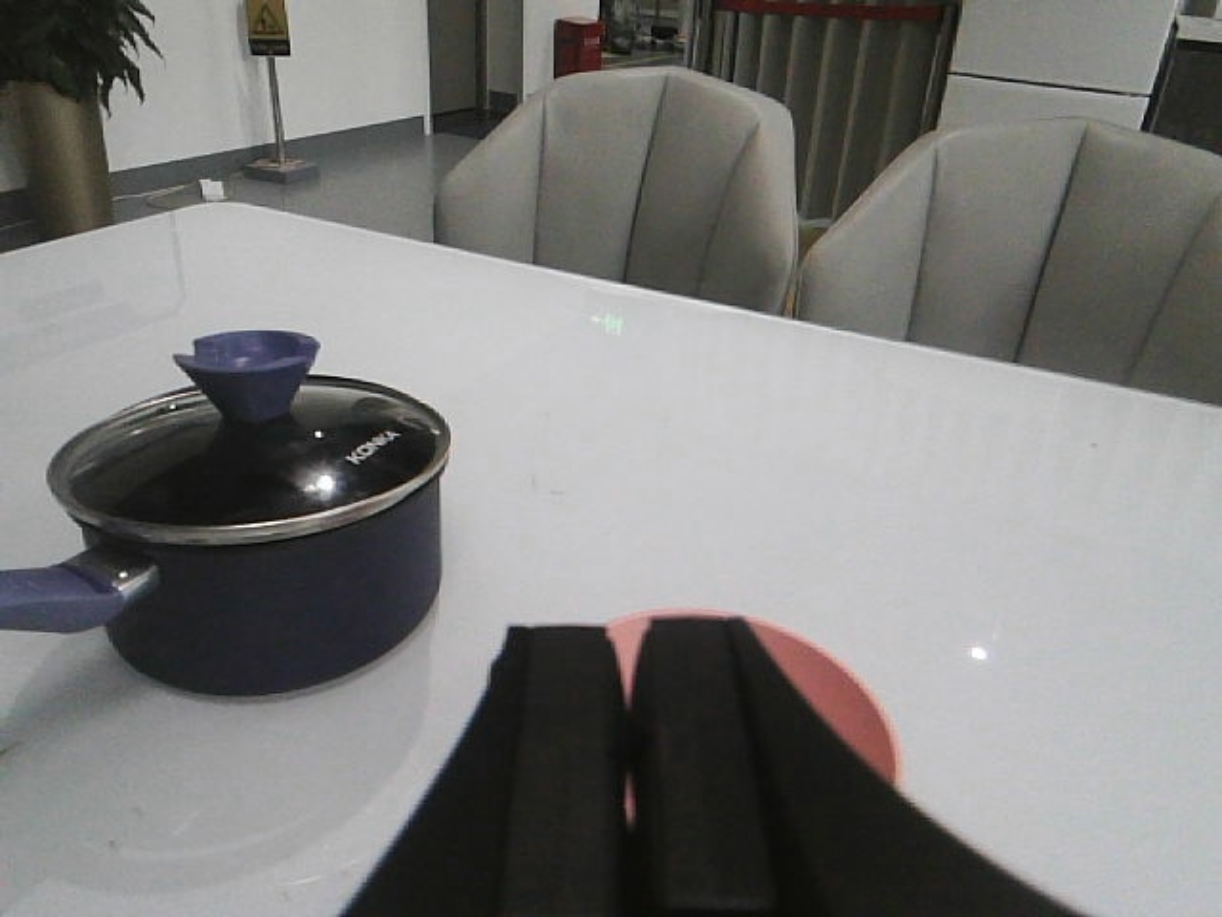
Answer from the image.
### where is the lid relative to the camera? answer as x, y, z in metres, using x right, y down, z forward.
-0.148, 0.013, 0.399

